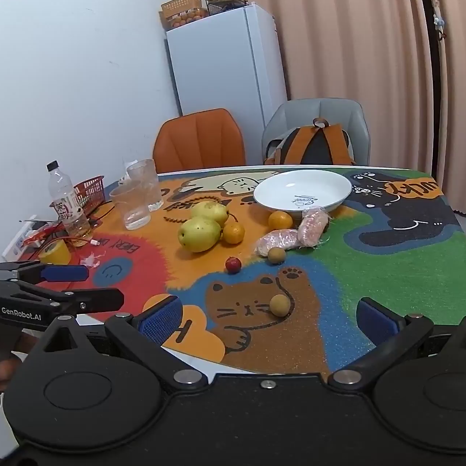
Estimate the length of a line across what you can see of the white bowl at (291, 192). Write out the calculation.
Real size ≈ 20.4 cm
Edges: (257, 202), (350, 183)
Size in pixels = √((350 − 257)² + (202 − 183)²) = 95 px
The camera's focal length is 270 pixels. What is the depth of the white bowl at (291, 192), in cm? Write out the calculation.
Depth = focal length × real size ÷ size in pixels = 270 × 20.4 ÷ 95 = 58.0 cm
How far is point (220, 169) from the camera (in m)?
0.883
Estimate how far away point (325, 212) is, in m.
0.461
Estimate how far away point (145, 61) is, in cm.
110.7
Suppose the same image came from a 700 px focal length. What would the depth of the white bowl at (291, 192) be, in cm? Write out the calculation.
Depth = focal length × real size ÷ size in pixels = 700 × 20.4 ÷ 95 = 150.3 cm
